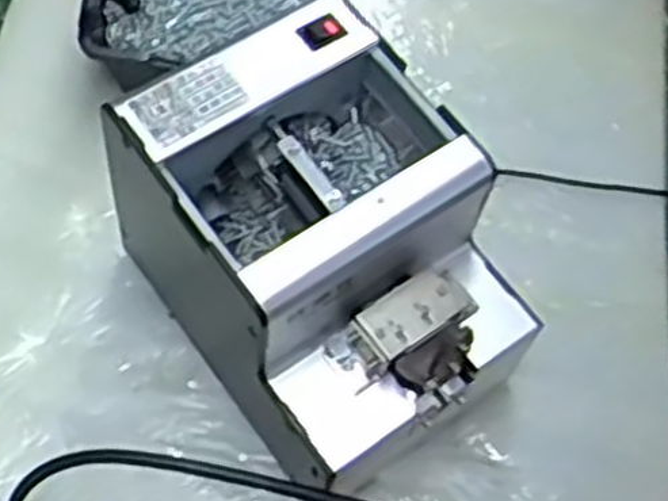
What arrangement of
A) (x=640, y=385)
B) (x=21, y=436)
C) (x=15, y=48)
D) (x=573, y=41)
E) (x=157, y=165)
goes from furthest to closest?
(x=573, y=41)
(x=15, y=48)
(x=640, y=385)
(x=21, y=436)
(x=157, y=165)

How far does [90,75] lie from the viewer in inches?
24.27

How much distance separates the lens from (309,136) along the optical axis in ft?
1.66

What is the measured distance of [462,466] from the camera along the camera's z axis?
0.53 meters

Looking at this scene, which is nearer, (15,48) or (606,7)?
(15,48)

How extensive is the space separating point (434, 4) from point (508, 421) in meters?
0.29

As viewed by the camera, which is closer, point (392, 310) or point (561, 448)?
point (392, 310)

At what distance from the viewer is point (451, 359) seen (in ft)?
1.55

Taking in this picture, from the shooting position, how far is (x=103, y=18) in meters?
0.59

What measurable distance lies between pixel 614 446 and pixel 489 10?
31.1cm

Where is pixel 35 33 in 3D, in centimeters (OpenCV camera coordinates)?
(-18.3, -13.4, 63.5)

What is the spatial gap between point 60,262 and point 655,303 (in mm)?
333

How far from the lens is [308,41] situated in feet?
1.55

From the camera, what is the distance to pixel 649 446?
557 millimetres

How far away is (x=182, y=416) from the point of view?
0.53 meters

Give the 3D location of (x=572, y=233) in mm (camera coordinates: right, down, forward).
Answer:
(137, -10, 599)

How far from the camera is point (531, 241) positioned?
1.927 ft

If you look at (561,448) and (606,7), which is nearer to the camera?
(561,448)

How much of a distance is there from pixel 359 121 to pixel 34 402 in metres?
0.22

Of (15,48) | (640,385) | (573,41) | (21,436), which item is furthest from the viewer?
(573,41)

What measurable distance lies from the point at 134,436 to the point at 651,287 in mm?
298

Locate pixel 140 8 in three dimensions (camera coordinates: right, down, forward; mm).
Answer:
(-108, -135, 578)

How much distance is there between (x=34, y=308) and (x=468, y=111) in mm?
291
